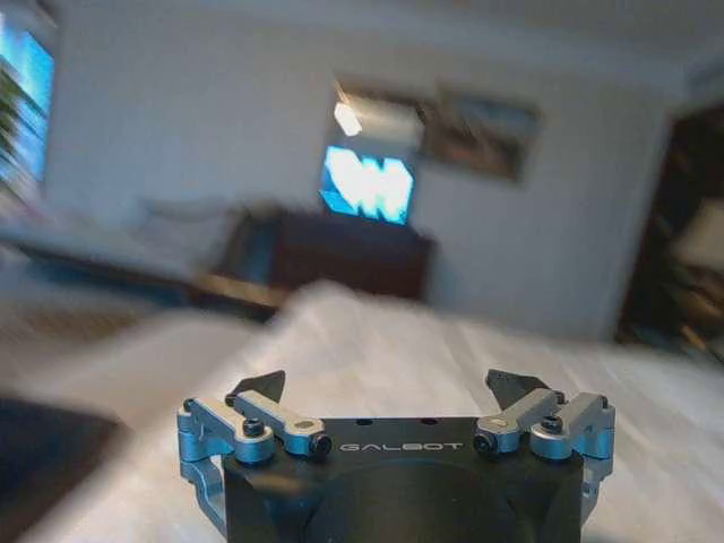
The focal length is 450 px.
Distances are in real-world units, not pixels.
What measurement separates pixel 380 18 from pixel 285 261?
1966 mm

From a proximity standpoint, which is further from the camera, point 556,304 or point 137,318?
point 556,304

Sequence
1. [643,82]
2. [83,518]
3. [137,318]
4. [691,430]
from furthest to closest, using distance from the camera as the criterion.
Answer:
1. [643,82]
2. [137,318]
3. [691,430]
4. [83,518]

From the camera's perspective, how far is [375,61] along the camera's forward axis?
337.0 centimetres

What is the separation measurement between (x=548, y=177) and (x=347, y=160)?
1550 millimetres

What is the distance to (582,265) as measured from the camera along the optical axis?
3483mm

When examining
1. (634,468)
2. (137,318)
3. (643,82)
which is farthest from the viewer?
(643,82)

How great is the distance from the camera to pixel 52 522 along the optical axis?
1.168ft

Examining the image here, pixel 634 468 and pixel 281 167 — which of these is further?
pixel 281 167

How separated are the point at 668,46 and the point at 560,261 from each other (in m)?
1.631

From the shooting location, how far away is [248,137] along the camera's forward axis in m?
3.498

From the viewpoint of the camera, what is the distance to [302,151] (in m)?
3.487

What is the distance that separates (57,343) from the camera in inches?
83.53

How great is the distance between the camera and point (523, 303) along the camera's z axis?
3548 millimetres

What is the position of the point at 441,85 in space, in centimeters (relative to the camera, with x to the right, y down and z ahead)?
(60.3, -145.5, 336.6)

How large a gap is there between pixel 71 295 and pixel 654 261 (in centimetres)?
399.5

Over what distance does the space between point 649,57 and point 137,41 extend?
387.5 cm

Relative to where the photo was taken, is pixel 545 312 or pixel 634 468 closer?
pixel 634 468

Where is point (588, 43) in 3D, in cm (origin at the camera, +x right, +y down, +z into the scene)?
(166.0, -171.0, 322.9)

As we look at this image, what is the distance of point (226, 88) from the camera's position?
11.338 feet

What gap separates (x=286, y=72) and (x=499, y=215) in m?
1.981

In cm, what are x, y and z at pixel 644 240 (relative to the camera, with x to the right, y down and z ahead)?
(210.8, -27.3, 329.8)

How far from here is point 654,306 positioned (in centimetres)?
317.5
